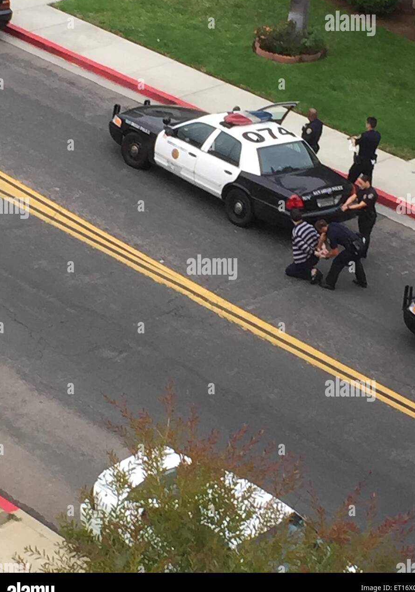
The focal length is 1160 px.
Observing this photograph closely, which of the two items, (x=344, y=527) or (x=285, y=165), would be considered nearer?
(x=344, y=527)

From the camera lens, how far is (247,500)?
836 cm

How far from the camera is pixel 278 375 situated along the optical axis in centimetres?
1457

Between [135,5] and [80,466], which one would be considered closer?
[80,466]

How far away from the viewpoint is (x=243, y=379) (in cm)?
1441

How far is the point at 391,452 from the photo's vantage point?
13448 mm

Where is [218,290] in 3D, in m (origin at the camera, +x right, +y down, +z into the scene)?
(0.16, -0.07, 16.20)

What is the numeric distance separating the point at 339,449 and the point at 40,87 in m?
11.2

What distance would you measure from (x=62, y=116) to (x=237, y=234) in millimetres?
4824

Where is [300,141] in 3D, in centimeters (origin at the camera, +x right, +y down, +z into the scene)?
(148, -244, 1831)

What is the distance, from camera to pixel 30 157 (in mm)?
19108

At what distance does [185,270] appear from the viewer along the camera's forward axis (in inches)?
655

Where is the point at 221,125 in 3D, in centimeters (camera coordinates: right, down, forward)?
(22, -269, 1822)

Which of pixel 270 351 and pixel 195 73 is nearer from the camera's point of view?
pixel 270 351

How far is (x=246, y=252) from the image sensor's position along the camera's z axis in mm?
17276

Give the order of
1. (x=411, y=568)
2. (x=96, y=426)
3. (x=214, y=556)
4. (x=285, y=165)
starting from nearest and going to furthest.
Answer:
1. (x=214, y=556)
2. (x=411, y=568)
3. (x=96, y=426)
4. (x=285, y=165)

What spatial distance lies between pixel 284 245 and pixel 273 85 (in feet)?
21.0

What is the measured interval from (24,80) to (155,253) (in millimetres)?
6659

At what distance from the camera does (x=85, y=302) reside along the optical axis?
15.6m

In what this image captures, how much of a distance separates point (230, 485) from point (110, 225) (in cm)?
970

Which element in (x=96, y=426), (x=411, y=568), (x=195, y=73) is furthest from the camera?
(x=195, y=73)

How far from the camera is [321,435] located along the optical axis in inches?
534
